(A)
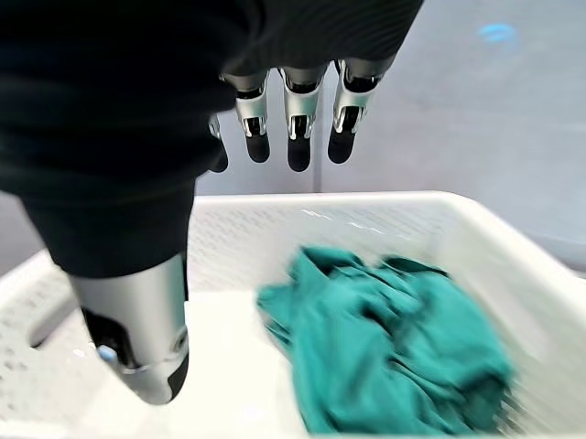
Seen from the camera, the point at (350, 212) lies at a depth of 324 millimeters.
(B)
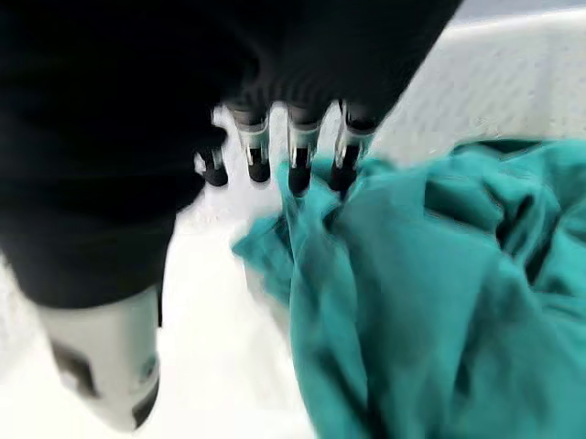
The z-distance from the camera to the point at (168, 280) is 276 millimeters.
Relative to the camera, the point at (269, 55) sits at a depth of 53 millimeters.
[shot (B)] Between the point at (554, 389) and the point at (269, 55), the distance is 125 millimeters.
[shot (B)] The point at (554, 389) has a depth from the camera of 90 millimeters.
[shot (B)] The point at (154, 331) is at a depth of 85 millimeters.
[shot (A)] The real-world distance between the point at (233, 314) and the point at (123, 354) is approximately 294 millimeters.
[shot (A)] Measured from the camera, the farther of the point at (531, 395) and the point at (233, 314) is the point at (233, 314).
